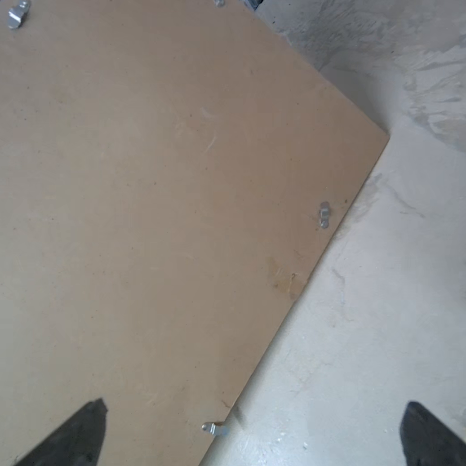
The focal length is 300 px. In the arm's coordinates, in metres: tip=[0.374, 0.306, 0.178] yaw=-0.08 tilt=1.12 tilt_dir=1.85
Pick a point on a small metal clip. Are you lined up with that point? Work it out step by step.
Small metal clip: at (325, 205)
Going straight down, the gripper lands at: (386, 431)
Error right in the picture ≈ -0.011 m
Error up in the picture ≈ 0.173 m
Picture right, in the arm's axes = (cos(yaw), sin(yaw)) = (cos(-0.08), sin(-0.08)) = (0.997, -0.080)
Picture up, in the arm's axes = (-sin(yaw), cos(yaw)) = (0.080, 0.997)
Move = error right * picture right + error up * picture up = -0.011 * (0.997, -0.080) + 0.173 * (0.080, 0.997) = (0.003, 0.173) m
Target = tip + move = (0.374, 0.306) + (0.003, 0.173) = (0.377, 0.479) m
Length of the move = sqrt(0.003^2 + 0.173^2) = 0.173 m
Lined up (within 0.02 m)? 0.173 >= 0.02, so no
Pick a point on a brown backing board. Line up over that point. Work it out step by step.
Brown backing board: at (130, 150)
Going straight down, the gripper lands at: (386, 431)
Error right in the picture ≈ -0.107 m
Error up in the picture ≈ 0.174 m
Picture right, in the arm's axes = (cos(yaw), sin(yaw)) = (cos(-0.08), sin(-0.08)) = (0.997, -0.080)
Picture up, in the arm's axes = (-sin(yaw), cos(yaw)) = (0.080, 0.997)
Move = error right * picture right + error up * picture up = -0.107 * (0.997, -0.080) + 0.174 * (0.080, 0.997) = (-0.093, 0.182) m
Target = tip + move = (0.374, 0.306) + (-0.093, 0.182) = (0.281, 0.488) m
Length of the move = sqrt((-0.093)^2 + 0.182^2) = 0.204 m
Lined up before moving (within 0.02 m)? 0.204 >= 0.02, so no
